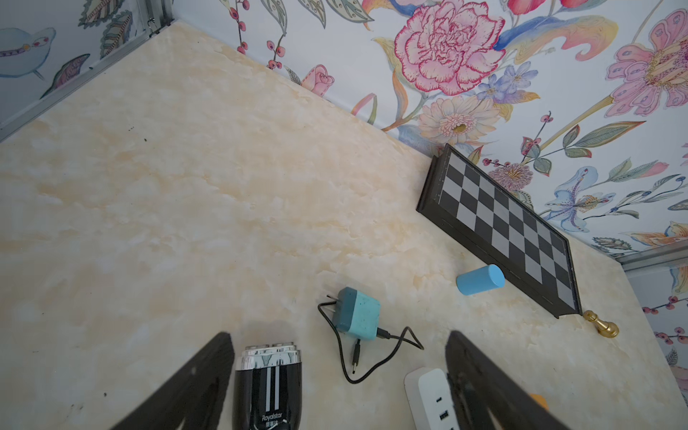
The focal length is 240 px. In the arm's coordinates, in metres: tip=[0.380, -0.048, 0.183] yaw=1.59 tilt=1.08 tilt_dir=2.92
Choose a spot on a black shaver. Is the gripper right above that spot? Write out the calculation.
Black shaver: at (266, 387)
Where the gripper would land: (275, 360)
Error right in the picture ≈ -0.004 m
Error up in the picture ≈ -0.018 m
Picture right, in the arm's axes = (cos(yaw), sin(yaw)) = (cos(1.59), sin(1.59)) = (-0.019, 1.000)
Picture up, in the arm's axes = (-sin(yaw), cos(yaw)) = (-1.000, -0.019)
Move = error right × picture right + error up × picture up = -0.004 × (-0.019, 1.000) + (-0.018) × (-1.000, -0.019) = (0.018, -0.004) m
New position = tip + move = (0.380, -0.048) + (0.018, -0.004) = (0.398, -0.052) m
Length of the move = √(0.018² + (-0.004)²) = 0.018 m
Lined up (within 0.02 m)? 0.018 < 0.02, so yes
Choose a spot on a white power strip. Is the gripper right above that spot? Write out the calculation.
White power strip: at (428, 393)
Where the gripper would land: (275, 360)
Error right in the picture ≈ 0.165 m
Error up in the picture ≈ -0.027 m
Picture right, in the arm's axes = (cos(yaw), sin(yaw)) = (cos(1.59), sin(1.59)) = (-0.019, 1.000)
Picture up, in the arm's axes = (-sin(yaw), cos(yaw)) = (-1.000, -0.019)
Move = error right × picture right + error up × picture up = 0.165 × (-0.019, 1.000) + (-0.027) × (-1.000, -0.019) = (0.024, 0.166) m
New position = tip + move = (0.380, -0.048) + (0.024, 0.166) = (0.404, 0.118) m
Length of the move = √(0.024² + 0.166²) = 0.168 m
Lined up (within 0.02 m)? 0.168 ≥ 0.02, so no
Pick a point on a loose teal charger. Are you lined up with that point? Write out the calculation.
Loose teal charger: at (357, 314)
Where the gripper would land: (275, 360)
Error right in the picture ≈ 0.082 m
Error up in the picture ≈ 0.040 m
Picture right, in the arm's axes = (cos(yaw), sin(yaw)) = (cos(1.59), sin(1.59)) = (-0.019, 1.000)
Picture up, in the arm's axes = (-sin(yaw), cos(yaw)) = (-1.000, -0.019)
Move = error right × picture right + error up × picture up = 0.082 × (-0.019, 1.000) + 0.040 × (-1.000, -0.019) = (-0.042, 0.081) m
New position = tip + move = (0.380, -0.048) + (-0.042, 0.081) = (0.338, 0.033) m
Length of the move = √((-0.042)² + 0.081²) = 0.091 m
Lined up (within 0.02 m)? 0.091 ≥ 0.02, so no
